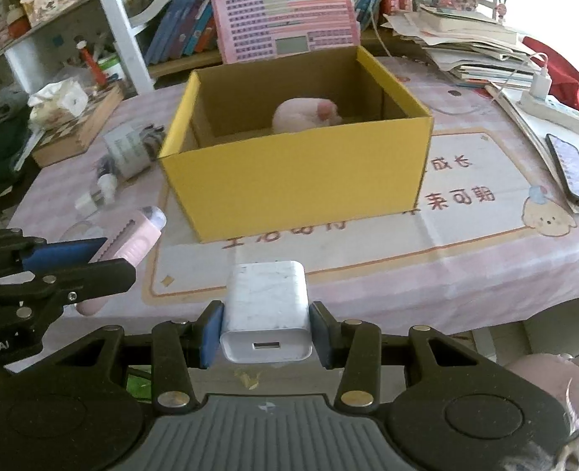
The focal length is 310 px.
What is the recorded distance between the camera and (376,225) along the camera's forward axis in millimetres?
321

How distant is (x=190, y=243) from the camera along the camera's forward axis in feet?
1.089

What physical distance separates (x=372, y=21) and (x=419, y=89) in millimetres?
275

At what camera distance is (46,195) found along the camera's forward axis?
1.467 ft

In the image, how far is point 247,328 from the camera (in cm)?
12.5

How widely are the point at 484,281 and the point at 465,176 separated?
0.149 metres

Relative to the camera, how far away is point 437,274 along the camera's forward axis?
10.84 inches

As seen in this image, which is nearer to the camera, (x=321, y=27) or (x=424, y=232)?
(x=424, y=232)

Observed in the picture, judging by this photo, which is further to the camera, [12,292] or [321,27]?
[321,27]

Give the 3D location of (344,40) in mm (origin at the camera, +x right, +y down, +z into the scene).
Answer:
(133, -440, 605)

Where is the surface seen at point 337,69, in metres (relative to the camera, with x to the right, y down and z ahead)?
(0.072, -0.231, 0.392)

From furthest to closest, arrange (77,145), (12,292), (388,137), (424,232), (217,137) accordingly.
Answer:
(77,145)
(217,137)
(424,232)
(388,137)
(12,292)

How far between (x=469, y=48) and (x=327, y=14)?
1.055 feet

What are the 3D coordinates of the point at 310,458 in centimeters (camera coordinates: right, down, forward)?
(0.4, 3.5, 3.9)

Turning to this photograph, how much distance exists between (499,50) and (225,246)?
0.649 m

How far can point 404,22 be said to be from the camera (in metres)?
0.556

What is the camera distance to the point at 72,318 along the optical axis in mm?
285

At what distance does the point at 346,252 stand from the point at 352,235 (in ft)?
0.073

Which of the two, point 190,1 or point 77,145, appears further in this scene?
point 190,1

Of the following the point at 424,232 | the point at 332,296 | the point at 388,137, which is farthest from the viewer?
the point at 424,232

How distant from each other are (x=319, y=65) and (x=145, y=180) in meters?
0.299

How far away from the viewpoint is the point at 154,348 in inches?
3.01

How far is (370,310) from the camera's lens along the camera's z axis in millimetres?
281
